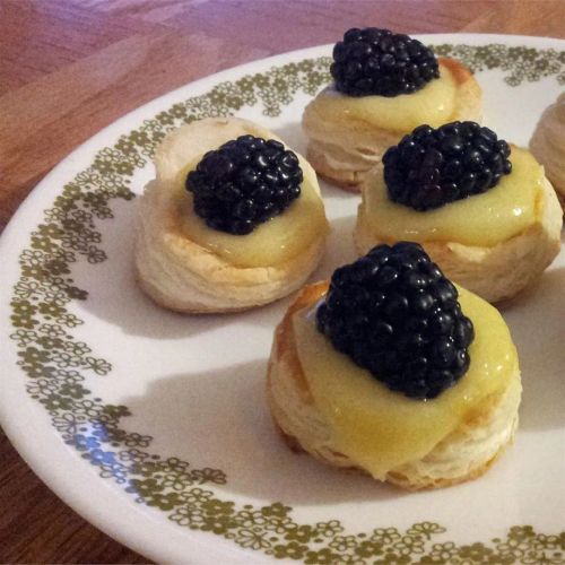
[request] is the dessert on plate at pixel column 396, row 373 over 7 centimetres wide
[reply] Nope
[request] How far should the jaws open to grab the golden baked crust at pixel column 411, row 475?
[reply] Roughly 4.5 centimetres
[request] Calculate the distance from the blackberry at pixel column 399, row 320 to the lemon curd at pixel column 394, row 414.
[reply] Roughly 1.7 centimetres
[request] Give me the width of the blackberry at pixel column 399, row 320, please.
[reply] Roughly 2.2 centimetres
